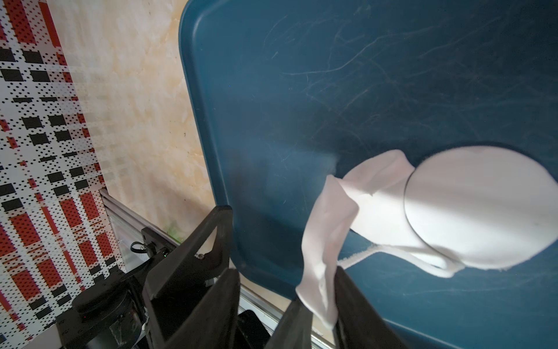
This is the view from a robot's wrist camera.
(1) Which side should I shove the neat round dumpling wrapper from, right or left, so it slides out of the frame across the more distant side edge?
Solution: Right
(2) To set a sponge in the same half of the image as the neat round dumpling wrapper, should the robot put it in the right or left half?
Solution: Right
